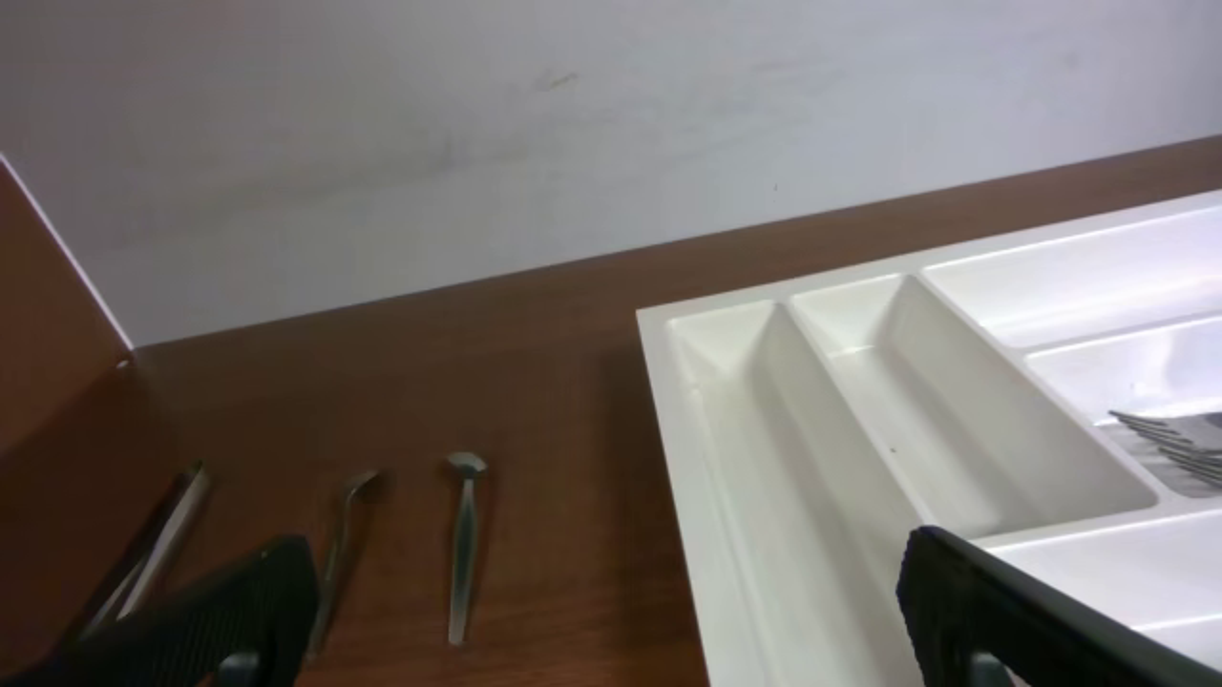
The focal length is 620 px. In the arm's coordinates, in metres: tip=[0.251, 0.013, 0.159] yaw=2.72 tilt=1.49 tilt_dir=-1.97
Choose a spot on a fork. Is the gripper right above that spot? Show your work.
Fork: at (1190, 432)
Going straight down, the gripper lands: below the image
Offset right in the image: about 0.257 m
Offset up in the image: about 0.173 m
Image right, in the arm's axes = (cos(yaw), sin(yaw)) = (cos(2.72), sin(2.72)) = (-0.912, 0.409)
Image up, in the arm's axes = (-sin(yaw), cos(yaw)) = (-0.409, -0.912)
Move = offset right * image right + offset up * image up = 0.257 * (-0.912, 0.409) + 0.173 * (-0.409, -0.912) = (-0.305, -0.053) m
Goal = tip + move = (0.251, 0.013) + (-0.305, -0.053) = (-0.054, -0.040) m
Length of the move = sqrt((-0.305)^2 + (-0.053)^2) = 0.310 m
Lined up (within 0.02 m)? 0.310 >= 0.02, so no
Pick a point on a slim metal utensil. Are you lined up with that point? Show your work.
Slim metal utensil: at (468, 464)
Going straight down, the gripper lands: below the image
Offset right in the image: about -0.125 m
Offset up in the image: about 0.230 m
Image right, in the arm's axes = (cos(yaw), sin(yaw)) = (cos(2.72), sin(2.72)) = (-0.912, 0.409)
Image up, in the arm's axes = (-sin(yaw), cos(yaw)) = (-0.409, -0.912)
Move = offset right * image right + offset up * image up = -0.125 * (-0.912, 0.409) + 0.230 * (-0.409, -0.912) = (0.020, -0.261) m
Goal = tip + move = (0.251, 0.013) + (0.020, -0.261) = (0.271, -0.248) m
Length of the move = sqrt(0.020^2 + (-0.261)^2) = 0.262 m
Lined up (within 0.02 m)? 0.262 >= 0.02, so no
